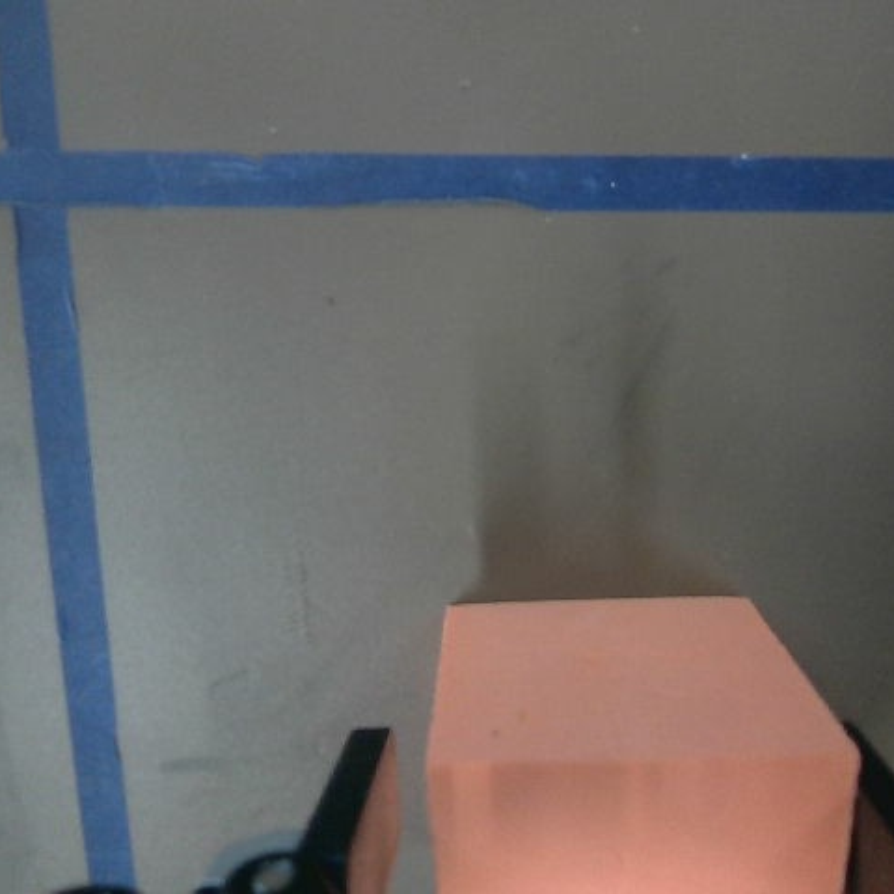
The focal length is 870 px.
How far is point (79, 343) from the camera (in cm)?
16.3
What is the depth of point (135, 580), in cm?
17.3
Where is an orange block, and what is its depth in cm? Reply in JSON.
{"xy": [643, 747], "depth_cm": 12.2}
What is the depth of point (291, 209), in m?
0.159
